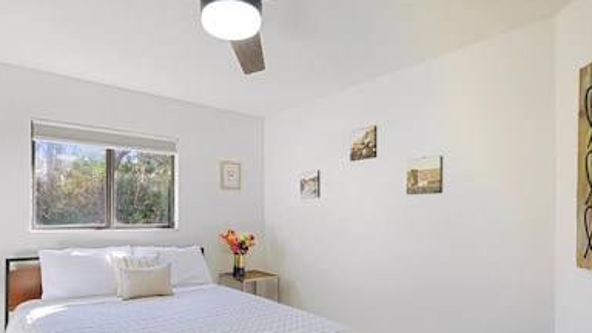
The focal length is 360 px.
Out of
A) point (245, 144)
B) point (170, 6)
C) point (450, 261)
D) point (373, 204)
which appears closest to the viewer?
point (170, 6)

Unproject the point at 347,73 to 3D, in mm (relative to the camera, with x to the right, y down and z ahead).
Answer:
(404, -732, 3056)

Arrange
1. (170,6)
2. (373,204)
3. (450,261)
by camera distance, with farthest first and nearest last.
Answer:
(373,204) > (450,261) > (170,6)

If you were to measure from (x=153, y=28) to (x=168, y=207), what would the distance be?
1917mm

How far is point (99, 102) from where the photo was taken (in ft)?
10.5

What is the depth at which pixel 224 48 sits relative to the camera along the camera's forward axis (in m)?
2.53

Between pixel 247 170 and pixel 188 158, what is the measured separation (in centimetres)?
71

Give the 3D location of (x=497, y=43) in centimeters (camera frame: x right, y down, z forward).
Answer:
(125, -75, 244)

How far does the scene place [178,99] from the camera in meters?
3.65

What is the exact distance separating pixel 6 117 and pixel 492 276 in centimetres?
366

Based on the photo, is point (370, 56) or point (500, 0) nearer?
point (500, 0)

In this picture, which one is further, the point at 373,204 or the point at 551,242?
the point at 373,204

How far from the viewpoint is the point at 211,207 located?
3833 millimetres

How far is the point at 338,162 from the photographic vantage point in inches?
135

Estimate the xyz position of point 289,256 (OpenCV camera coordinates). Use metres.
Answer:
(-0.09, 0.99, 3.85)

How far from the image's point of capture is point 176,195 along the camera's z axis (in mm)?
3628

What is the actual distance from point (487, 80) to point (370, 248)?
1.50 metres

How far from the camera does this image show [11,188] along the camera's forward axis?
107 inches

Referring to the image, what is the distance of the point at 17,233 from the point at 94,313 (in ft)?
3.74

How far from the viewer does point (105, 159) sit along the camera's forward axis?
129 inches

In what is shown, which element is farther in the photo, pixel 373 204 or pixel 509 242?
pixel 373 204

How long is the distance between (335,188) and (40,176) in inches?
100

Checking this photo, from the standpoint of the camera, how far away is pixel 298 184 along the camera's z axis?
3.82m
